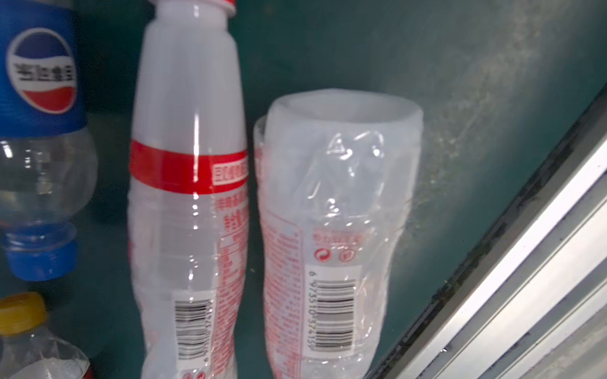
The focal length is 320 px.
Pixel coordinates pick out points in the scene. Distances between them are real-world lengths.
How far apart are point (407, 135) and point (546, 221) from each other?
104mm

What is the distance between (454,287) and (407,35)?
11.7 centimetres

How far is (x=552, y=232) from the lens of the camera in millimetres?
160

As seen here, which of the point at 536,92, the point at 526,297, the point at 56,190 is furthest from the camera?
the point at 526,297

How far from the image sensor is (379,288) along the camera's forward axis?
0.120 m

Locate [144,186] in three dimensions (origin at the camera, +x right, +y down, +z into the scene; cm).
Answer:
(-6.0, -0.1, 11.6)

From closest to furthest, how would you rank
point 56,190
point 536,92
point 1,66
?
point 1,66 < point 56,190 < point 536,92

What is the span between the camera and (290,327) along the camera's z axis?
12.1 centimetres

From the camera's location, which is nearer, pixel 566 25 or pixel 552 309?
pixel 566 25

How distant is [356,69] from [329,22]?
2.0cm

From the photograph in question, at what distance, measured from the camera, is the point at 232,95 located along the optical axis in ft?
0.403

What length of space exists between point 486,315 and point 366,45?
14.2 centimetres

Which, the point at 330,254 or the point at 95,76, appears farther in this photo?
the point at 95,76

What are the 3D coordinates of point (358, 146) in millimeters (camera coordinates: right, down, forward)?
(15, -10, 94)

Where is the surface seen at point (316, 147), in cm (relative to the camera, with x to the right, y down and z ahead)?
(0.3, -1.0, 9.6)

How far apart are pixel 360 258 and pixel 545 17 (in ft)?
0.357

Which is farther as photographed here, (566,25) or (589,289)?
(589,289)

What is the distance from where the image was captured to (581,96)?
0.477 ft

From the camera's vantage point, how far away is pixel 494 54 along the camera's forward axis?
0.469ft

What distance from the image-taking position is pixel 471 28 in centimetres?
14.1

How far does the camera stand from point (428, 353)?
18.4 cm

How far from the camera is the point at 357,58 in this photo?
5.74 inches

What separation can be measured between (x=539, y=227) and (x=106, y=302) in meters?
0.253
